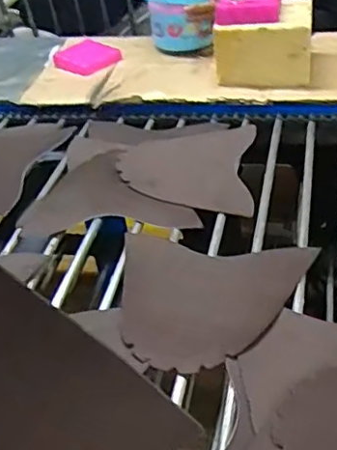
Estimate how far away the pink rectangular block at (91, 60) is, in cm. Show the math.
Edges: (56, 68), (113, 46)
Real span ≈ 12.7 cm
Span in the image = √((113 − 56)² + (68 − 46)²) = 61 px
Focal length ≈ 580 px
Distance from the camera = focal length × real span / span in the image = 580 × 12.7 / 61 = 120.8 cm
